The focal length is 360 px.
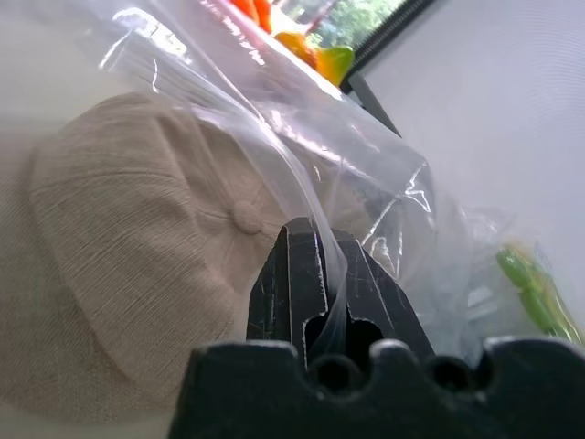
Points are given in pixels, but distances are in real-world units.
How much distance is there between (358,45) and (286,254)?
84.6 centimetres

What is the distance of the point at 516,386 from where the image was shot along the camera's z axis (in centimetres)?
5.4

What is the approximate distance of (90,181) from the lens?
5.10 inches

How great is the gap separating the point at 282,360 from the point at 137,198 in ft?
0.31

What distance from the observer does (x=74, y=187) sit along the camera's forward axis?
129 mm

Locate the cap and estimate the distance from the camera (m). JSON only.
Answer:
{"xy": [137, 265], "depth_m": 0.125}

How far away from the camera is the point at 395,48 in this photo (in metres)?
0.78

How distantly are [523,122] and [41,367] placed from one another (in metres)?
0.75

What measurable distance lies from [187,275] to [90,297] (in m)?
0.03

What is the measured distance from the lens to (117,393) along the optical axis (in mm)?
125

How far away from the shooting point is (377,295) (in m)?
0.07

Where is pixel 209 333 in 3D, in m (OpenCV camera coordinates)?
(-0.027, 0.040, 0.125)

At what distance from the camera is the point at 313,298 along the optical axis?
2.61 inches

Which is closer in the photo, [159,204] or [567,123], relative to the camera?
[159,204]

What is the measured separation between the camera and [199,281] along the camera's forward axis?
5.06 inches

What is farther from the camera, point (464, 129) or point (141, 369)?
point (464, 129)

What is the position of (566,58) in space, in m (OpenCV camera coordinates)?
(0.465, -0.269, 0.597)

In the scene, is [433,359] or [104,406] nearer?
[433,359]
